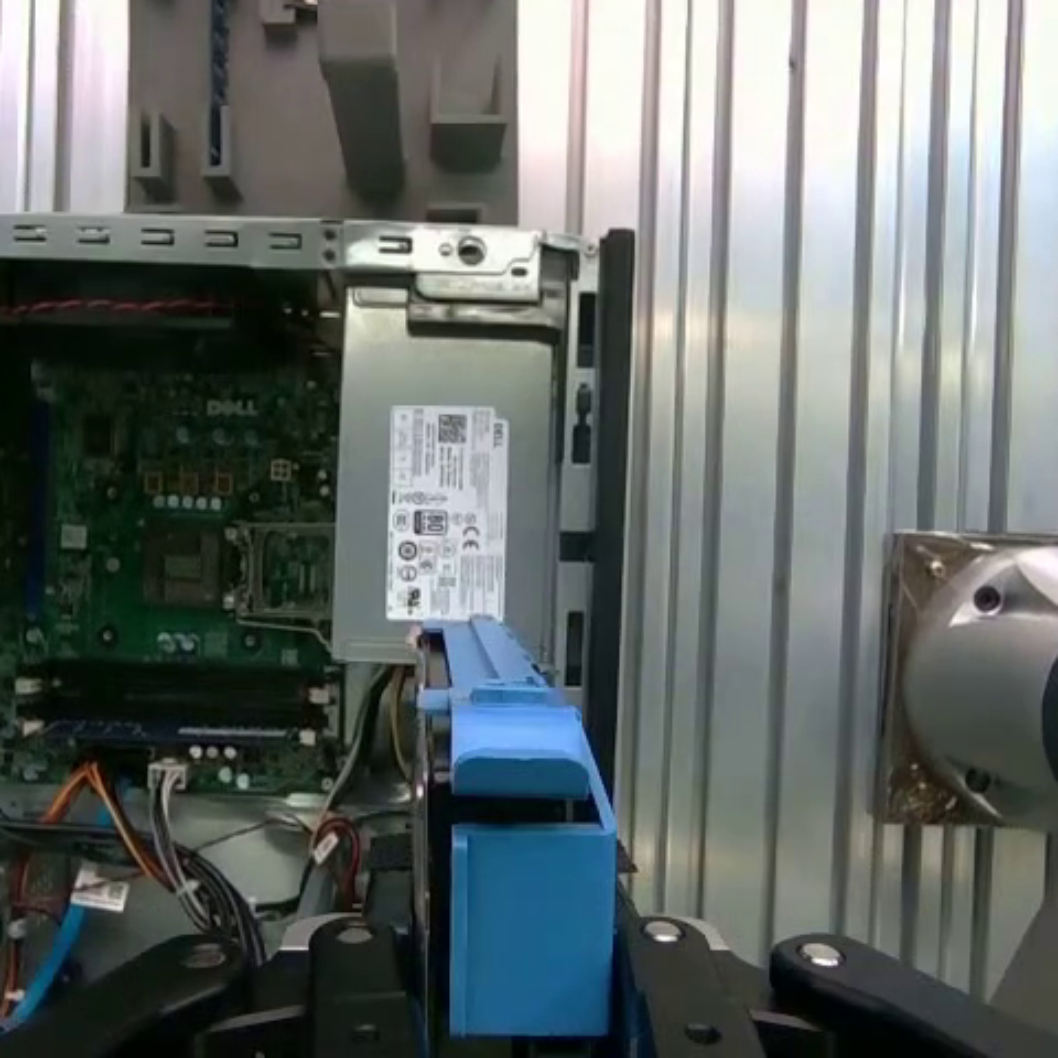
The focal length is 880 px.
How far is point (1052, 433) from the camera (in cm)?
47.9
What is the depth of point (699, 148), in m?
0.476
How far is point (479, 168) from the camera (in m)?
0.468
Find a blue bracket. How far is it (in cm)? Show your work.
Pixel: (532, 882)
Edge pixels: (453, 834), (613, 820)
Apparent size = √((613 − 453)² + (834 − 820)²) = 161 px
Real size ≈ 2.1 cm
Depth = focal length × real size ÷ apparent size = 880 × 2.1 ÷ 161 = 11.5 cm
